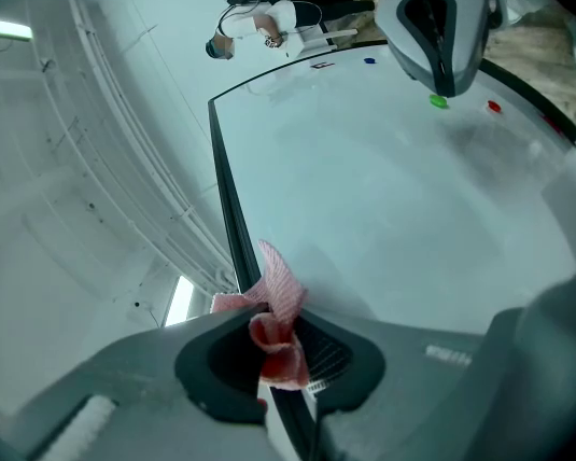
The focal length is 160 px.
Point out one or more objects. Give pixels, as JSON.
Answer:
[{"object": "cloth", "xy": [277, 312]}]

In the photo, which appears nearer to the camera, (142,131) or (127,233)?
(142,131)

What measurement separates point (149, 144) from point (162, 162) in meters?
0.257

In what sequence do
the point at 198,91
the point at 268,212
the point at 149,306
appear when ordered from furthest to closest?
the point at 198,91 > the point at 149,306 > the point at 268,212

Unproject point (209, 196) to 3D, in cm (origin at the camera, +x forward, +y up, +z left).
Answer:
(227.5, 51.6, 120.1)

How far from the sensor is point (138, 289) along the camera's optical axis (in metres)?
1.460

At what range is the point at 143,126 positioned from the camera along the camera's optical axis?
1.429m

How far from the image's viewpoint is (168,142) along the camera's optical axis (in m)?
1.665

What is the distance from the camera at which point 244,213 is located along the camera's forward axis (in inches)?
5.75

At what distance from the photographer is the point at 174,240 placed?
6.421 feet

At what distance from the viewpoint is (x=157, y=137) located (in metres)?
1.578

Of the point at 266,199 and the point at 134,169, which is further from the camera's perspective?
the point at 134,169

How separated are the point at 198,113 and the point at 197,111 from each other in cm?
3.1

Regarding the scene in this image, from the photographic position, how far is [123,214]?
1.041m

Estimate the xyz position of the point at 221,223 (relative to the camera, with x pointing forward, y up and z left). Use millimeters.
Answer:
(2584, 110, 1120)

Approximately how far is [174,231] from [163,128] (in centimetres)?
145.3

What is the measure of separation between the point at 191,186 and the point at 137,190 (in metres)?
0.768

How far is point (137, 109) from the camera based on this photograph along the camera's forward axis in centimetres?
126.4
